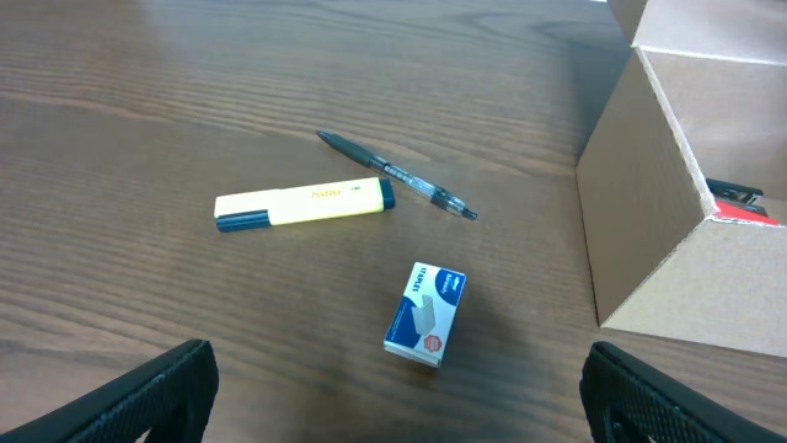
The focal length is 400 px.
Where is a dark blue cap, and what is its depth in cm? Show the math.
Pixel: (247, 220)
Edge pixels: (216, 225), (269, 218)
Span in the image = √((269 − 216)² + (225 − 218)²) = 53 px
Physical span ≈ 3.3 cm
Depth = focal length × physical span ÷ span in the image = 400 × 3.3 ÷ 53 = 24.9 cm
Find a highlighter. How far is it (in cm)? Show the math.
Pixel: (328, 201)
Edge pixels: (214, 215), (392, 192)
Span in the image = √((392 − 214)² + (215 − 192)²) = 179 px
Physical span ≈ 11.6 cm
Depth = focal length × physical span ÷ span in the image = 400 × 11.6 ÷ 179 = 25.9 cm
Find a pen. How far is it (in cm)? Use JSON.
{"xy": [440, 197], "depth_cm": 27.9}
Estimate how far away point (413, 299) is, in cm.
21.8
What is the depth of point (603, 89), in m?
0.379
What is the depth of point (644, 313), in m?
0.206
